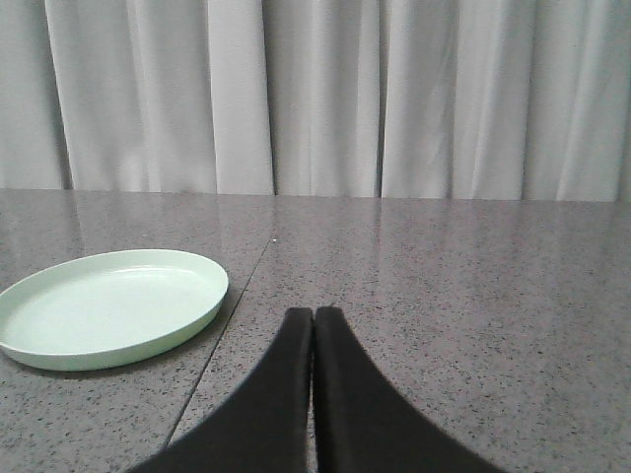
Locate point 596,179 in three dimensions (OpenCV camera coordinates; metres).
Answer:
(0.431, -0.063, 0.749)

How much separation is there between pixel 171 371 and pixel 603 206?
0.675 meters

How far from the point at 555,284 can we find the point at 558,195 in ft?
1.117

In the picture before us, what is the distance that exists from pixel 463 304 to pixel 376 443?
392 mm

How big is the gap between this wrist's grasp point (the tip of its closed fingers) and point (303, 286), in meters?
0.347

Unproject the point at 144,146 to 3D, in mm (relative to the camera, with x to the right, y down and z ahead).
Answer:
(-290, -127, 825)

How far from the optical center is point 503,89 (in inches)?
27.78

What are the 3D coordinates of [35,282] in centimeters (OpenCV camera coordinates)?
(-24.7, 5.4, 43.1)

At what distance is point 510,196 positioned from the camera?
774mm

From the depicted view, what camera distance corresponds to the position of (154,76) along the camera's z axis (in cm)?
78.8

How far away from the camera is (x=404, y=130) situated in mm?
791

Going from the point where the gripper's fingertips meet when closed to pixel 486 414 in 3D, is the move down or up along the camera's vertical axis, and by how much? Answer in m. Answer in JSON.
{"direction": "down", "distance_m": 0.089}

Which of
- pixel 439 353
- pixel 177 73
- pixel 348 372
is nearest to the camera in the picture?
pixel 348 372

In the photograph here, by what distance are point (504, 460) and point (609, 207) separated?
59.1 centimetres

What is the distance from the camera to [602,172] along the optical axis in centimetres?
74.6

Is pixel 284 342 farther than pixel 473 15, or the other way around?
pixel 473 15

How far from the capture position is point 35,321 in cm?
39.3

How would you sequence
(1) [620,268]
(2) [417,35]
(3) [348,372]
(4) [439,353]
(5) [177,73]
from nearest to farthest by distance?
(3) [348,372] < (4) [439,353] < (1) [620,268] < (2) [417,35] < (5) [177,73]

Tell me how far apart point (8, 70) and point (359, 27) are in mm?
567

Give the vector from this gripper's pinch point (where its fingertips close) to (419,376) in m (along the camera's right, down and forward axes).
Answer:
(0.071, 0.077, 0.211)

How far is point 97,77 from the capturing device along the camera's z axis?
0.793 m

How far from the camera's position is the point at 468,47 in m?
0.712

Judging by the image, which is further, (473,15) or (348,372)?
(473,15)

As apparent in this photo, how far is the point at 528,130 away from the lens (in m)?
0.745

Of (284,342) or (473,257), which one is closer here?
(284,342)

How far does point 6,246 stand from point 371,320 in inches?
17.18

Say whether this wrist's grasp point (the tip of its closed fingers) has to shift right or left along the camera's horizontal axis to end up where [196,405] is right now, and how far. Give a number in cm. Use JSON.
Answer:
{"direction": "left", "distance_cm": 7.4}
